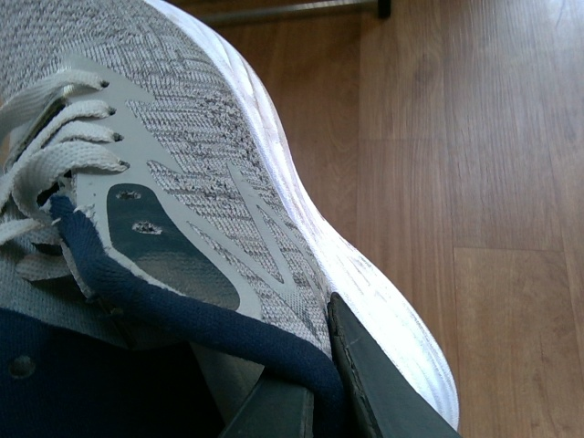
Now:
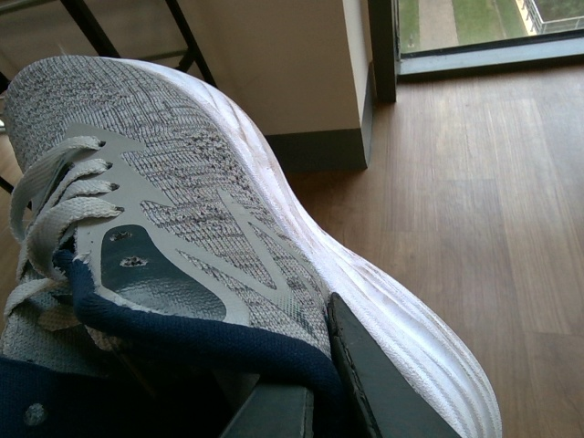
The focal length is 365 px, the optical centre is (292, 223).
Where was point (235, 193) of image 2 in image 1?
moved
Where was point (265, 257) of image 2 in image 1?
moved
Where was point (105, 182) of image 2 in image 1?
moved
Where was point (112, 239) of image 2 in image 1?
on the gripper
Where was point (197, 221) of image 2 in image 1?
moved
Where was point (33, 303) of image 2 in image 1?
on the gripper
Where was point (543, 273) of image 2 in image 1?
[550, 145]
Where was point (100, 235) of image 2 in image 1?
moved
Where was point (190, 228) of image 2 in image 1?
moved
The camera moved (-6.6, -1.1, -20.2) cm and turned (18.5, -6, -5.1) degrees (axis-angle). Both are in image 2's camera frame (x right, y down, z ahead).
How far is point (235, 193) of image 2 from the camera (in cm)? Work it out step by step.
Same point in image 1: it moved, so can't triangulate
Estimated depth ~ 10.9 cm
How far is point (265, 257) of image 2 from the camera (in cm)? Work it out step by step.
Same point in image 1: it moved, so can't triangulate
Estimated depth ~ 8.6 cm
